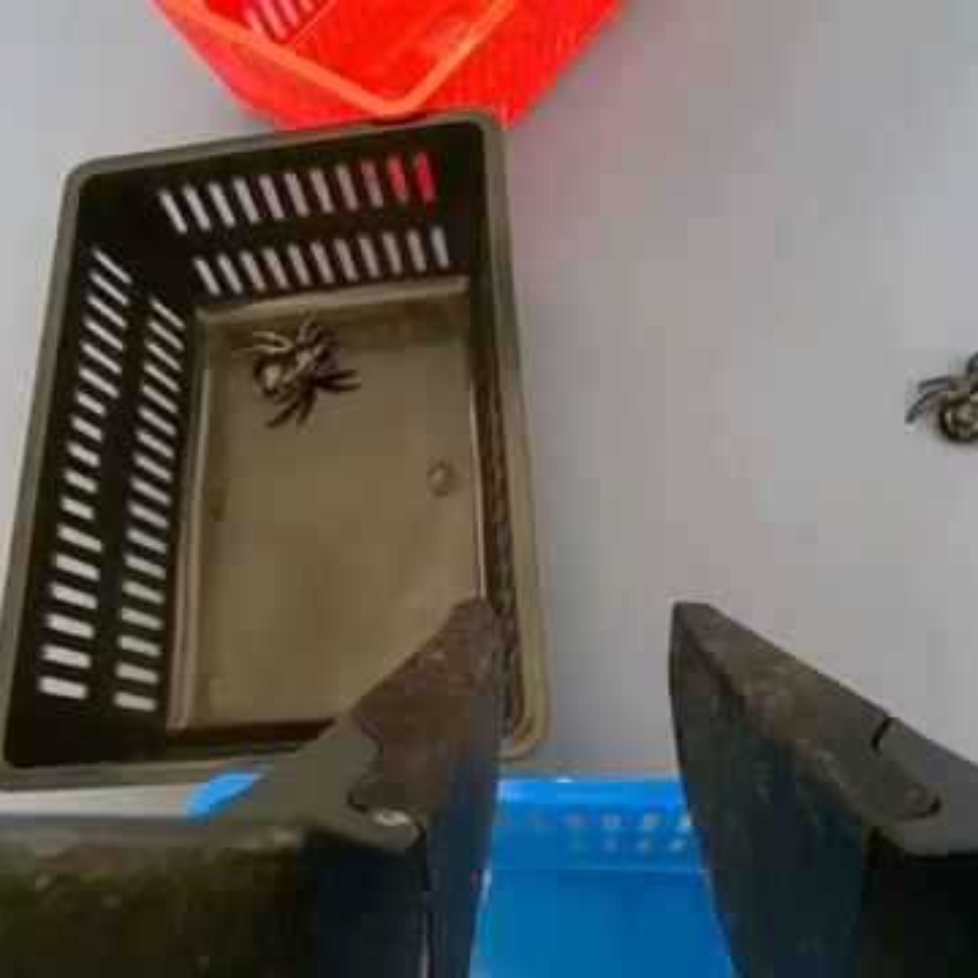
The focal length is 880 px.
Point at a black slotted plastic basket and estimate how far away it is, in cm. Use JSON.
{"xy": [283, 463], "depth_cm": 24.8}
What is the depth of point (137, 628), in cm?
21.8
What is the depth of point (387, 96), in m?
0.291
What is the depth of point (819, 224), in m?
0.255
